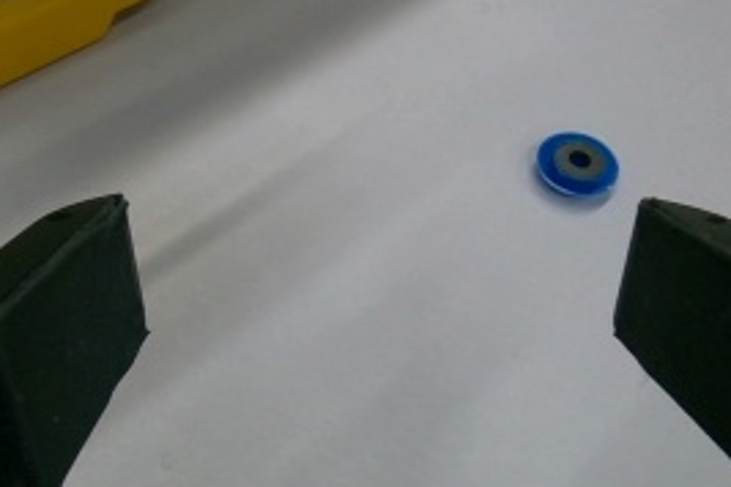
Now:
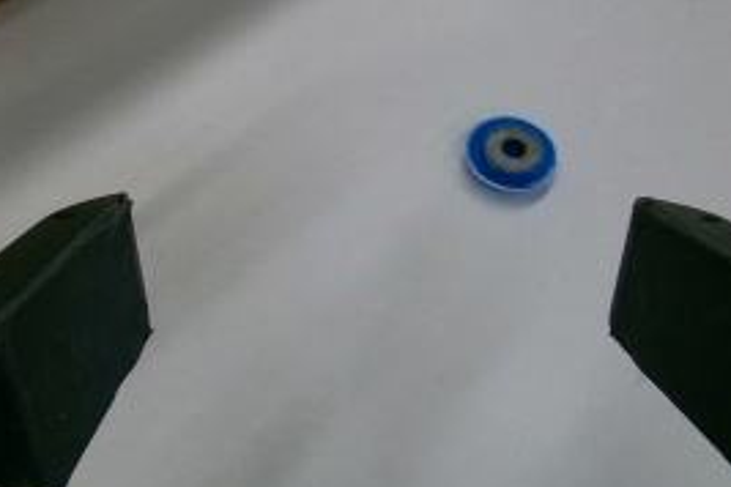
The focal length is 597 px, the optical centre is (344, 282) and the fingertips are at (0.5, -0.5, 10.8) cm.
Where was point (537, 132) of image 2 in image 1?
[602, 147]
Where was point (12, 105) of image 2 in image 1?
[134, 104]
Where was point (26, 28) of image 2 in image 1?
[148, 41]
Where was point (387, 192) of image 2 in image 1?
[464, 193]
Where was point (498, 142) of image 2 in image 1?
[566, 153]
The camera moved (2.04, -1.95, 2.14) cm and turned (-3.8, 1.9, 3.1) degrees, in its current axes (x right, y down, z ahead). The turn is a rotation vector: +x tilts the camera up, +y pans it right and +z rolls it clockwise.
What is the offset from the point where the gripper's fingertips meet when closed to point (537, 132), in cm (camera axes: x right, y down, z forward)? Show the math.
Match in image 1: (602, 147)
Lens distortion: small
Corrected for the turn = (602, 147) rotated by (3.8, -1.9, -3.1) degrees = (575, 93)
Disparity in y = 93 - 132 = -39 px
Pixels from centre = 93 - 282 = -189 px
Depth = (focal length * move down - pixels from centre * move ahead) / disparity = (597 * (-1.95) - (-189) * 2.14) / (-39) = (-1164.15 - (-404.46)) / (-39) = -759.69 / (-39) = 19.5 cm
Right of the camera = (x - centre x) * depth / focal length = (537 - 344) * 19.5 / 597 = 6.3 cm
Down from the camera = (y - centre y) * depth / focal length = (132 - 282) * 19.5 / 597 = -4.9 cm
Offset = (right, down, depth) - fingertips = (6.3, -4.9, 19.5) - (0.5, -0.5, 10.8) = (5.8, -4.4, 8.7) cm
Would the fingertips close on that exact spot? no
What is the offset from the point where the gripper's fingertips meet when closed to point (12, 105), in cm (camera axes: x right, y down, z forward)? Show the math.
Match in image 1: (134, 104)
Lens distortion: small
Corrected for the turn = (134, 104) rotated by (3.8, -1.9, -3.1) degrees = (96, 70)
Disparity in x = 96 - 12 = 84 px
Pixels from centre = 96 - 344 = -248 px
Depth = (focal length * move right - pixels from centre * move ahead) / disparity = (597 * 2.04 - (-248) * 2.14) / 84 = (1217.88 - (-530.72)) / 84 = 1748.6 / 84 = 20.8 cm
Right of the camera = (x - centre x) * depth / focal length = (12 - 344) * 20.8 / 597 = -11.6 cm
Down from the camera = (y - centre y) * depth / focal length = (105 - 282) * 20.8 / 597 = -6.2 cm
Offset = (right, down, depth) - fingertips = (-11.6, -6.2, 20.8) - (0.5, -0.5, 10.8) = (-12.1, -5.7, 10.0) cm
Would the fingertips close on that exact spot? no
